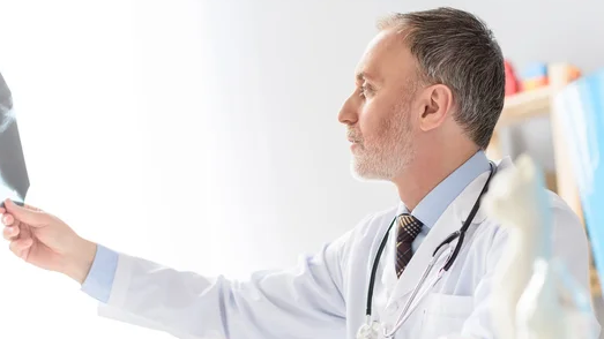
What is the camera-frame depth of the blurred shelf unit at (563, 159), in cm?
248.9
